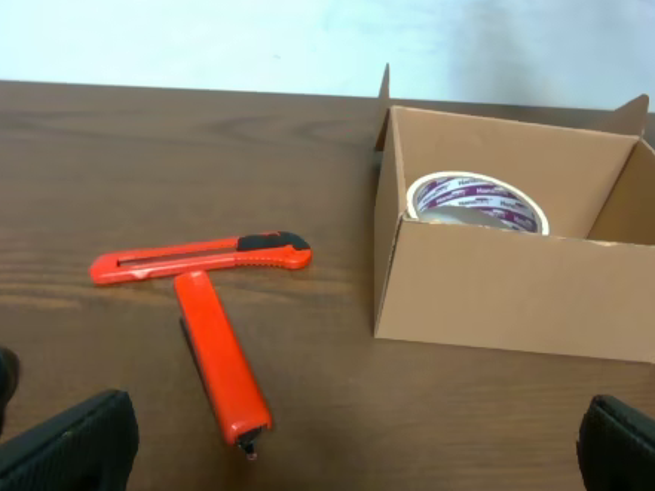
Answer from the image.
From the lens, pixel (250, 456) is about 24.2 cm away.
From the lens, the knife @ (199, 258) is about 34.5 cm away.
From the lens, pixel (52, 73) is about 57.4 cm away.
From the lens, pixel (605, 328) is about 29.0 cm away.
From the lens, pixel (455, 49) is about 58.9 cm away.
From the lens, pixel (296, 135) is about 51.7 cm away.
